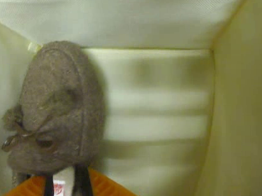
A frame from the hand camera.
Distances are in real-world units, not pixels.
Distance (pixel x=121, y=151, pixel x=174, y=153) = 6.3 cm
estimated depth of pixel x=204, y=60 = 23.6 cm
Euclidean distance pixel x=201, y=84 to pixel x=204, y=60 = 3.2 cm
